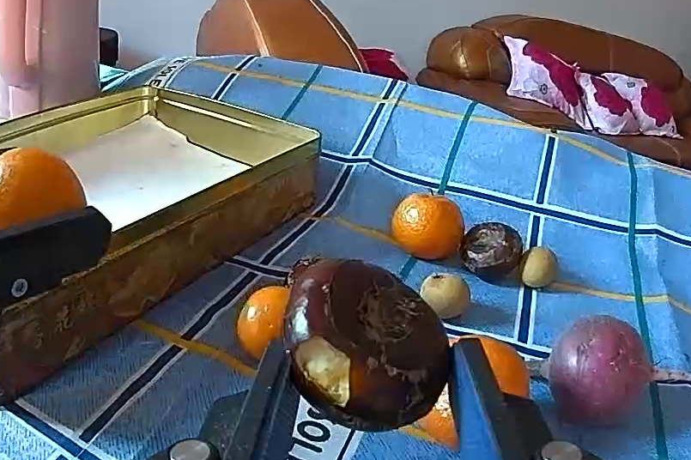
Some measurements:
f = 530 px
Prompt: In photo terms, if a rope tied to the dark brown fruit seen at 491,247 is pulled leftwards, does the dark brown fruit seen at 491,247 move toward the centre or away from the centre?
Response: toward the centre

Prompt: Moving the dark brown fruit seen at 491,247 away from the photo's centre by pulling: which side is the puller on, right or left?
Response: right

Prompt: Which side of the frame, right or left, would you cut away to lose the small orange seen at 427,224 while keeping the small yellowish fruit seen at 538,266?
Response: left

Prompt: To separate the small orange seen at 427,224 from the small yellowish fruit seen at 538,266 by inserting the gripper between them, on which side of the small orange seen at 427,224 does it enter in the image, left or right?
Response: right

